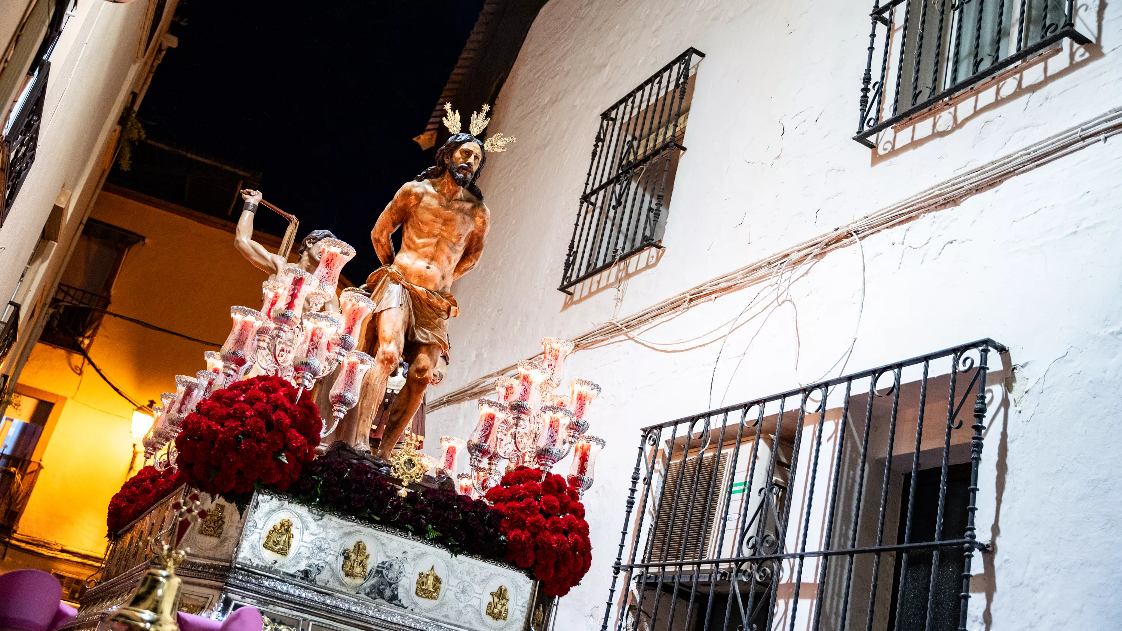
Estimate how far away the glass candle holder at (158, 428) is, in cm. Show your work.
Edge pixels: (173, 392), (147, 458)
Actual size ≈ 35.7 cm
Apparent size = √((173 − 147)² + (458 − 392)²) = 71 px
Focal length ≈ 990 px
Depth = focal length × actual size ÷ apparent size = 990 × 35.7 ÷ 71 = 497.8 cm
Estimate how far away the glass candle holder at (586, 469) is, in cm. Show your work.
Edge pixels: (598, 437), (580, 497)
Actual size ≈ 31.5 cm
Apparent size = √((598 − 580)² + (497 − 437)²) = 63 px
Depth = focal length × actual size ÷ apparent size = 990 × 31.5 ÷ 63 = 495.0 cm
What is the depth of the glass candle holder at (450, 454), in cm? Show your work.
Edge pixels: (453, 437), (447, 476)
Actual size ≈ 23.9 cm
Apparent size = √((453 − 447)² + (476 − 437)²) = 39 px
Depth = focal length × actual size ÷ apparent size = 990 × 23.9 ÷ 39 = 606.7 cm
